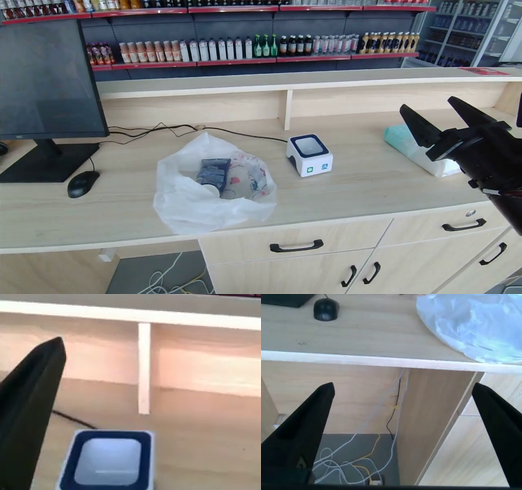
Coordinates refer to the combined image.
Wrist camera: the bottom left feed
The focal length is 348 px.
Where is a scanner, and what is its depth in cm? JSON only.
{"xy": [106, 489], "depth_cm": 27.8}
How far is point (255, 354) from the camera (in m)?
0.624
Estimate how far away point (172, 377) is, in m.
0.660
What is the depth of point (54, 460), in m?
0.420
